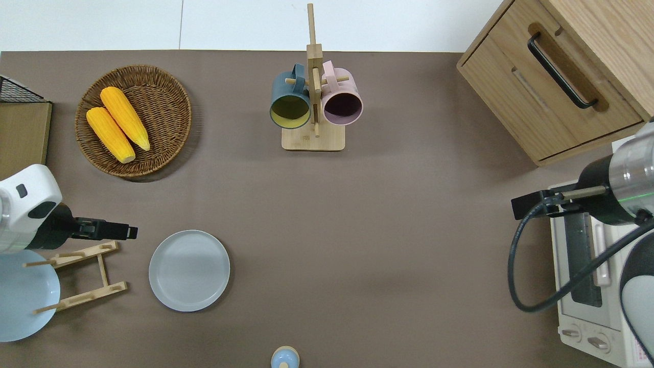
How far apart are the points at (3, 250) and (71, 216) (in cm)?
9.0
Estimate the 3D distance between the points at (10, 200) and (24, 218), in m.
0.029
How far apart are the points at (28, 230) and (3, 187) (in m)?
0.063
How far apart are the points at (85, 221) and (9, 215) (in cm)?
11.2
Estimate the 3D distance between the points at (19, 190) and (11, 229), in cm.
5.0
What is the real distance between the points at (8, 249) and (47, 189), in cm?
9.4
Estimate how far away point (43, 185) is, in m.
0.464
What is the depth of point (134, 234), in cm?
62.8
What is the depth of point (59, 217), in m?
0.518
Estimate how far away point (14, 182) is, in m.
0.467
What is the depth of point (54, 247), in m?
0.528
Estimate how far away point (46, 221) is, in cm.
49.9
